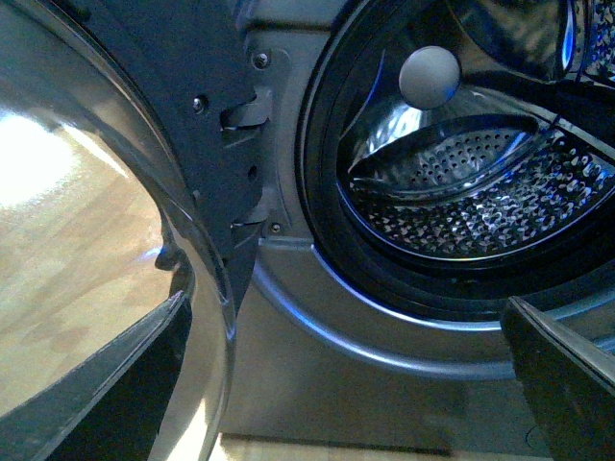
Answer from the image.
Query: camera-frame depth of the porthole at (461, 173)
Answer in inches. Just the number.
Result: 26.2
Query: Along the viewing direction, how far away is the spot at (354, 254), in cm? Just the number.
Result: 40.3
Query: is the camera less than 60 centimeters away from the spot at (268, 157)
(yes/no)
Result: yes
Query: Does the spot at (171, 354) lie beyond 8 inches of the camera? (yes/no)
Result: no
